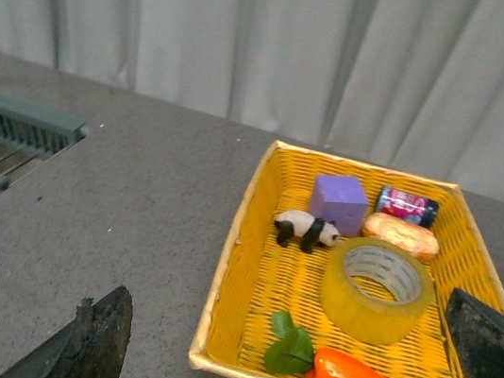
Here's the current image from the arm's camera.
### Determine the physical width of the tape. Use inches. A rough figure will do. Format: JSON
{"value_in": 4}

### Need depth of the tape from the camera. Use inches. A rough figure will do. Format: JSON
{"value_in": 14}

